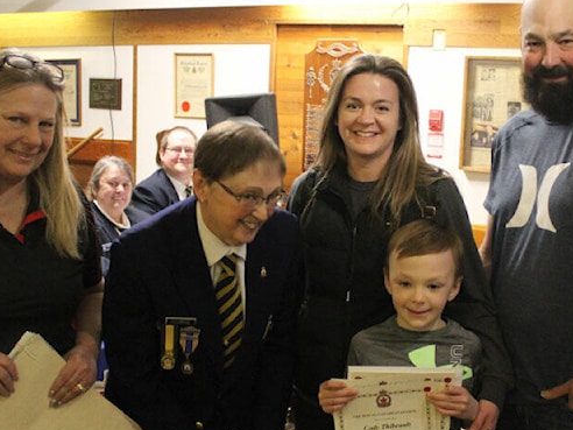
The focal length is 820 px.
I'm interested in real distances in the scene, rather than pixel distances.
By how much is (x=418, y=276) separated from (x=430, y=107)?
4532 millimetres

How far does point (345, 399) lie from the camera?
1.80 m

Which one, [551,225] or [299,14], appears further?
[299,14]

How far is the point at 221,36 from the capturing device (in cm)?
719

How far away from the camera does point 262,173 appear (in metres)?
1.77

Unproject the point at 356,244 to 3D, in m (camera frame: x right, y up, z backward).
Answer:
(0.17, -0.07, -1.96)

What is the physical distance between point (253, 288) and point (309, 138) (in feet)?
16.1

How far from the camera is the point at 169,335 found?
1.82 m

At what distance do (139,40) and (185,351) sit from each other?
6.30 metres

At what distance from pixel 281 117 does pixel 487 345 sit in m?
5.17

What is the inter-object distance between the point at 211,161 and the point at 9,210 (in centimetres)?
46

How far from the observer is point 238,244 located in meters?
1.84

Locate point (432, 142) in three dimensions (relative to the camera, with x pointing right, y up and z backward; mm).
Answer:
(1119, 553, -6188)

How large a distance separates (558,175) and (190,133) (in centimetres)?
376

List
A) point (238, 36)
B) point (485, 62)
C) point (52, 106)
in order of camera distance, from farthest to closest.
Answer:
point (238, 36), point (485, 62), point (52, 106)

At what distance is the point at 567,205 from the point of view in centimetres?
186

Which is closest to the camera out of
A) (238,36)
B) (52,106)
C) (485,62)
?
(52,106)

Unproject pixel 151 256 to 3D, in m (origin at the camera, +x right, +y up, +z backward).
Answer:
(-0.29, -0.09, -1.81)

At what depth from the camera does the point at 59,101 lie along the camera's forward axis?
1891 mm

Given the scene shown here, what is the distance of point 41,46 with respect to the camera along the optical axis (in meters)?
8.49

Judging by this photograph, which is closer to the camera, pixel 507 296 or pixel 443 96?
pixel 507 296

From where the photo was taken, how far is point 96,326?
6.55 ft

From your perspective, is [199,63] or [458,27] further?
[199,63]
